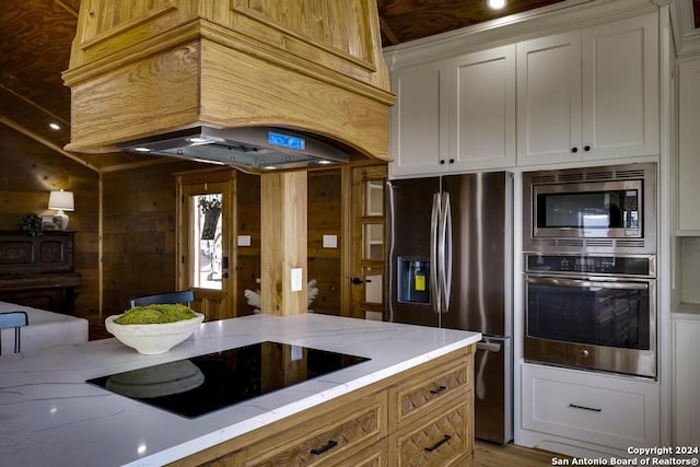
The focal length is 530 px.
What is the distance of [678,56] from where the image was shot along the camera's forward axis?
126 inches

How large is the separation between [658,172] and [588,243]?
0.50 meters

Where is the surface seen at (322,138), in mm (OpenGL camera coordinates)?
(-100, 342, -1905)

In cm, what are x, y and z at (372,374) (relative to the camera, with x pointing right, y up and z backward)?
(6, -40, -149)

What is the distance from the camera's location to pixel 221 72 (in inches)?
52.5

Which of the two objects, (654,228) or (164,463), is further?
(654,228)

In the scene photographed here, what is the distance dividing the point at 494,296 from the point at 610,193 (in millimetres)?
872

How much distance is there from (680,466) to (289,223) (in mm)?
2404

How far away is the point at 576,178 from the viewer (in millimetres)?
3004

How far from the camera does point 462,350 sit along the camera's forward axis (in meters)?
2.05

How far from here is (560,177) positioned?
3061mm

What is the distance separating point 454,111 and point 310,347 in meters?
2.16

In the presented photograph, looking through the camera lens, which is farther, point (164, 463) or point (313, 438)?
point (313, 438)

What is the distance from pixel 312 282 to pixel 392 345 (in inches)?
123

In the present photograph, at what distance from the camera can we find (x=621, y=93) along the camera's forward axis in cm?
288

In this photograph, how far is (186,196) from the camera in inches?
252

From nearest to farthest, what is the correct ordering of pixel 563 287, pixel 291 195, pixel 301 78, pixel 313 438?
pixel 313 438 → pixel 301 78 → pixel 291 195 → pixel 563 287

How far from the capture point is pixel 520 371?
320 centimetres

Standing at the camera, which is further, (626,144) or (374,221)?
(374,221)

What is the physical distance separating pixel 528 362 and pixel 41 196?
6.14 metres

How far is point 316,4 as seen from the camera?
1.67 m

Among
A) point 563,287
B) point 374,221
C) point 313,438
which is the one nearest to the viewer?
point 313,438

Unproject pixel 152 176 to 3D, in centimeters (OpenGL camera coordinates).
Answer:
(-255, 73, -684)
